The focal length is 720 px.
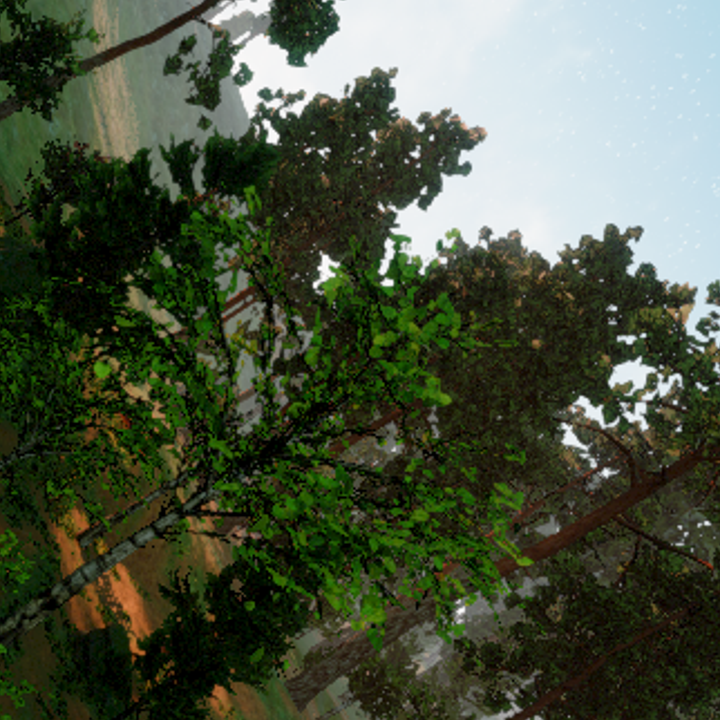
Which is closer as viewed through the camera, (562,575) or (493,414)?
(562,575)

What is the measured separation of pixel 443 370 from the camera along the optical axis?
4586 cm

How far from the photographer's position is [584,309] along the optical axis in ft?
177

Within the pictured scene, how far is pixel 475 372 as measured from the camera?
53.6 m

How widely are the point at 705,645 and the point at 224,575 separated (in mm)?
29755

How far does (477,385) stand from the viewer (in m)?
54.7

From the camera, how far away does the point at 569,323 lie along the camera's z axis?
171ft

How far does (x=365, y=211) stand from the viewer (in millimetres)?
52874

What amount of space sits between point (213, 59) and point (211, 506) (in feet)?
99.8

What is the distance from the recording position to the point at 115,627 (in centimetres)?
2203

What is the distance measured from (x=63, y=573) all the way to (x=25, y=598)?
5145 millimetres

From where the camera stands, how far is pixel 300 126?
45.4 meters

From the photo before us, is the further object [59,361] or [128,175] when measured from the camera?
[128,175]

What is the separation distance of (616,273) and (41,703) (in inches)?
1953

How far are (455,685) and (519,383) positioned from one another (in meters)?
32.1

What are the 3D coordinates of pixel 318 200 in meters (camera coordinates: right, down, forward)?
(-3.19, -10.54, 49.24)

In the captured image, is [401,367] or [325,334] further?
[325,334]

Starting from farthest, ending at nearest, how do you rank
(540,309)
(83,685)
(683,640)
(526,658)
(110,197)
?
(540,309) → (683,640) → (526,658) → (110,197) → (83,685)

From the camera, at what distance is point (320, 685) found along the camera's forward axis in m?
42.6

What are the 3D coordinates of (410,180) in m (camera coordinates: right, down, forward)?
(3.03, -12.70, 54.19)

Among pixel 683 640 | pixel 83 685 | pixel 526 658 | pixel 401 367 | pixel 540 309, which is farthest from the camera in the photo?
pixel 540 309

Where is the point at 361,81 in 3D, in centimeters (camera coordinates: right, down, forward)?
(-44, -1769, 4831)

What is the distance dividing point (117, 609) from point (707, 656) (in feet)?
121
